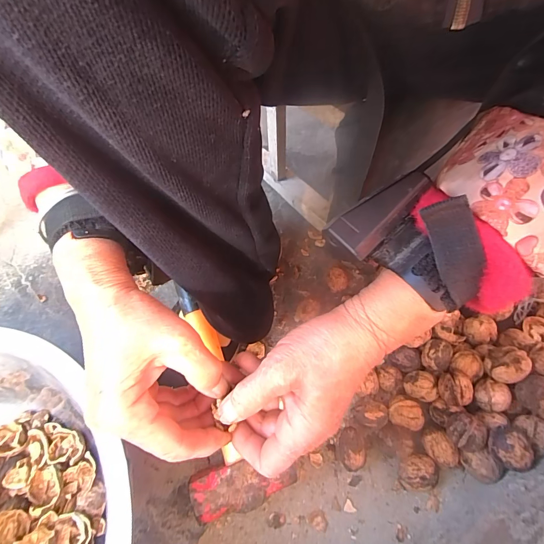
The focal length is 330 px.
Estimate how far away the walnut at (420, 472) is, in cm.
30.7
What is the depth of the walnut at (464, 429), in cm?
29.7
